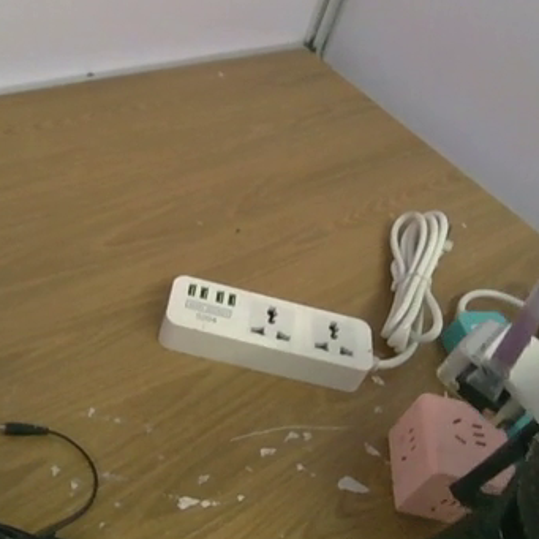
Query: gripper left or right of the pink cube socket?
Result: left
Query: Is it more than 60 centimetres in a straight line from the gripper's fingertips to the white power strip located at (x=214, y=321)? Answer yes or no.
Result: no
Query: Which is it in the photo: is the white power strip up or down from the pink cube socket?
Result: up
